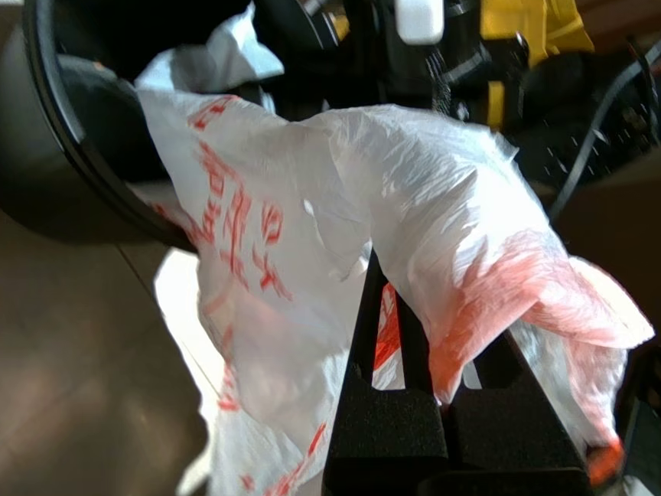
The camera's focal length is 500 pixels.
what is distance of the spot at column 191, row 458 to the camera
0.600 meters
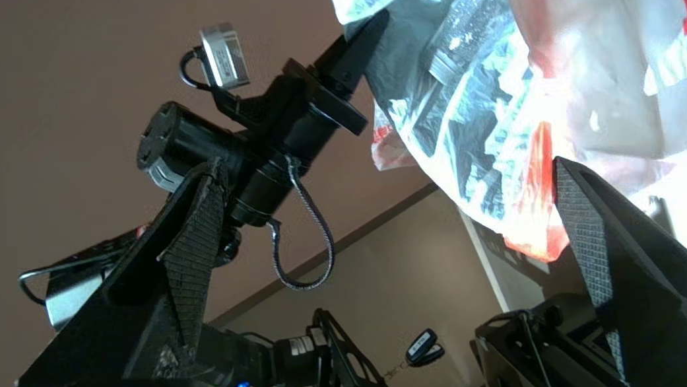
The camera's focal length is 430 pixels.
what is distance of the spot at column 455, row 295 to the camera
1.150 meters
